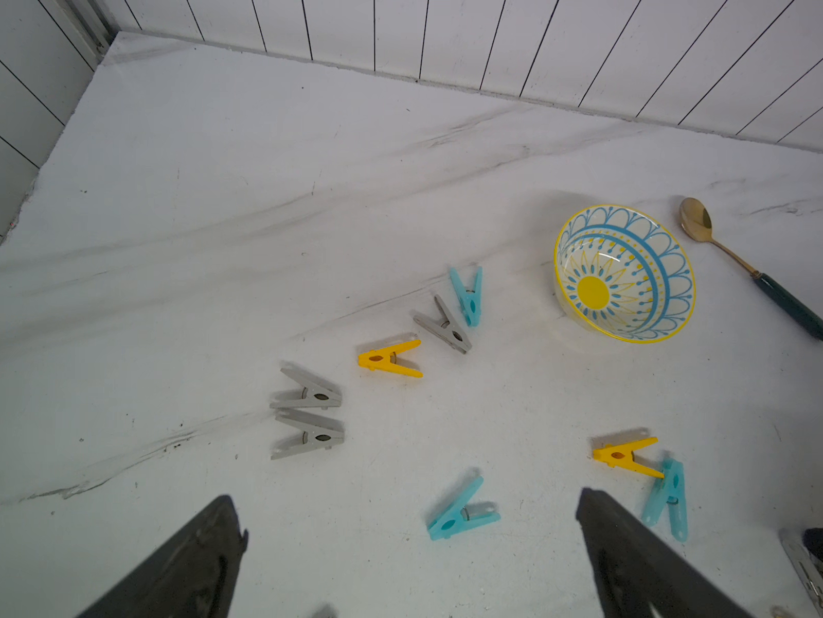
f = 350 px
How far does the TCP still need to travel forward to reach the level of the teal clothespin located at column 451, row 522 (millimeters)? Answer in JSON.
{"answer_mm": 104}
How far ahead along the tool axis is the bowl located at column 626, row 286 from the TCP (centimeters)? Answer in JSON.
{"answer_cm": 24.4}
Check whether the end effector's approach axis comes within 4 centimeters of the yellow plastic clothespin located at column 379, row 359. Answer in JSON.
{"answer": false}
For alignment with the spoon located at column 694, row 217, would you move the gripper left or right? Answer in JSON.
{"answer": "right"}
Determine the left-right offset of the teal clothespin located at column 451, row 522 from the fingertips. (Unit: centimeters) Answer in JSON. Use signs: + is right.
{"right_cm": 3.9}
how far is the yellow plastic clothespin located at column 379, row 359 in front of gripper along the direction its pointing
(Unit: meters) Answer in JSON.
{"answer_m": 0.186}
